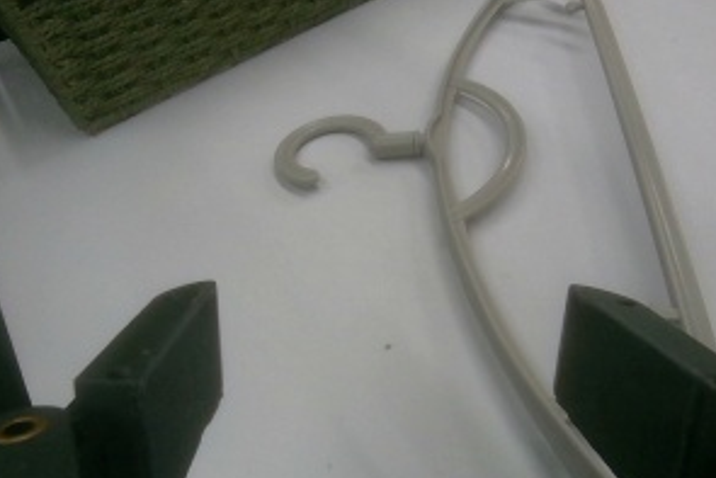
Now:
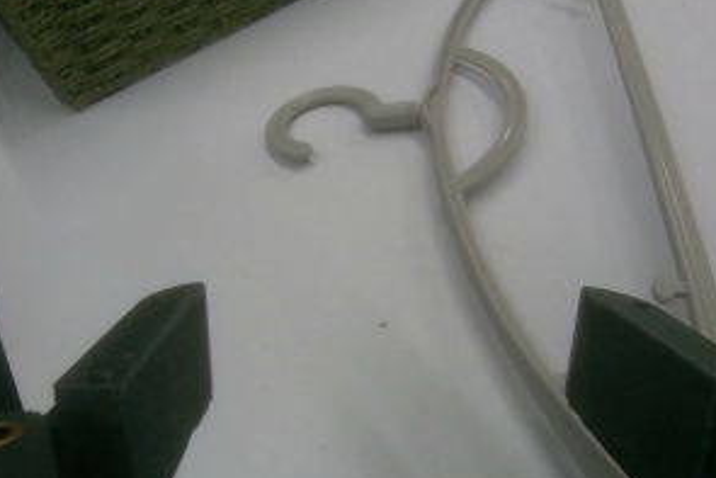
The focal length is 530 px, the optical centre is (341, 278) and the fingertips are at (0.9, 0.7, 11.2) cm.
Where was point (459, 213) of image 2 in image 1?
[461, 238]
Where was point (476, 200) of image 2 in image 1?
[478, 227]
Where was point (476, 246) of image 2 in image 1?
[477, 270]
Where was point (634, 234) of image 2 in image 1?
[628, 260]
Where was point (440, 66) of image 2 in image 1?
[443, 97]
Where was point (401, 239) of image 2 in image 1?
[405, 263]
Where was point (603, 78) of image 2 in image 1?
[598, 112]
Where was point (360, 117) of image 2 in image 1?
[366, 146]
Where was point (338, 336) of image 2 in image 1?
[343, 355]
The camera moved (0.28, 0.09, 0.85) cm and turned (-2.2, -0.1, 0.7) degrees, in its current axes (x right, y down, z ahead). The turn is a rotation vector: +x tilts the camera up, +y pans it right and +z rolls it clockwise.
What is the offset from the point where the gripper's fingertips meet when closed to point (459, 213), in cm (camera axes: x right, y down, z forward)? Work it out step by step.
Same point in image 1: (461, 238)
Lens distortion: small
Corrected for the turn = (461, 238) rotated by (2.2, 0.1, -0.7) degrees = (462, 216)
Disparity in x = 462 - 459 = 3 px, too small to triangulate
Depth: about 23.3 cm
Right of the camera = (x - centre x) * depth / focal length = (459 - 341) * 23.3 / 530 = 5.2 cm
Down from the camera = (y - centre y) * depth / focal length = (213 - 278) * 23.3 / 530 = -2.9 cm
Offset = (right, down, depth) - fingertips = (5.2, -2.9, 23.3) - (0.9, 0.7, 11.2) = (4.3, -3.6, 12.1) cm
Would closing now pinch that exact spot? no
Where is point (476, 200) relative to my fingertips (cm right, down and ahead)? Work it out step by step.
Same point in image 1: (478, 227)
Lens distortion: small
Corrected for the turn = (478, 227) rotated by (2.2, 0.1, -0.7) degrees = (479, 205)
Disparity in y = 205 - 200 = 5 px, too small to triangulate
Depth: about 24.2 cm
Right of the camera = (x - centre x) * depth / focal length = (476 - 341) * 24.2 / 530 = 6.2 cm
Down from the camera = (y - centre y) * depth / focal length = (200 - 278) * 24.2 / 530 = -3.6 cm
Offset = (right, down, depth) - fingertips = (6.2, -3.6, 24.2) - (0.9, 0.7, 11.2) = (5.3, -4.3, 13.0) cm
Would closing now pinch that exact spot? no
